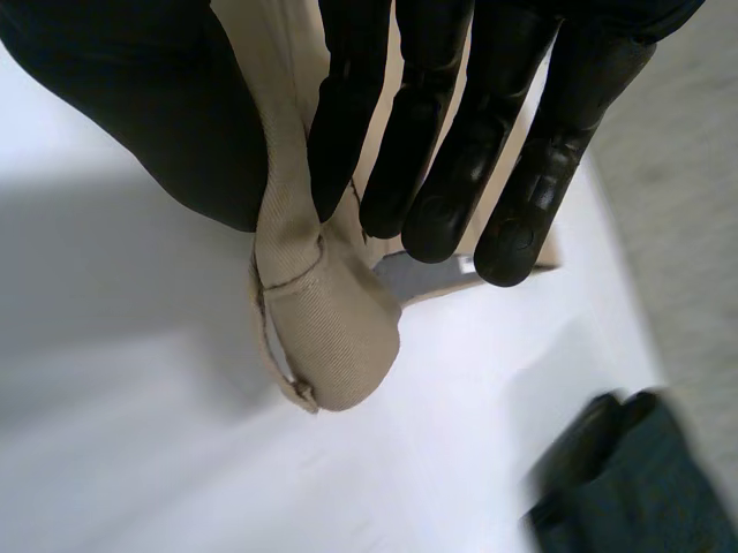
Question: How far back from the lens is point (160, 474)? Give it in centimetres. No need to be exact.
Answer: 16

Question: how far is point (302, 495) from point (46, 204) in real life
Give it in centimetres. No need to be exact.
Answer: 16

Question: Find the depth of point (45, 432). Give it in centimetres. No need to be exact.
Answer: 14

